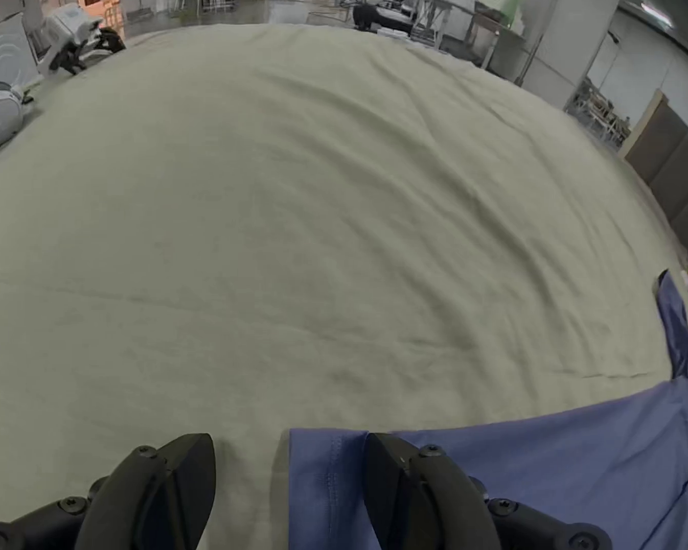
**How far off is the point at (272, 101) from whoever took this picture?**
22.3 centimeters.

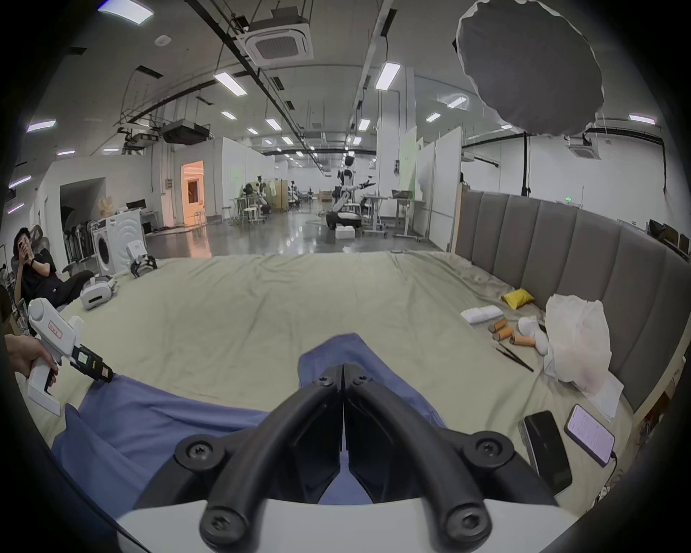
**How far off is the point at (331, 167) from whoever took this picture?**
625.9 centimeters.

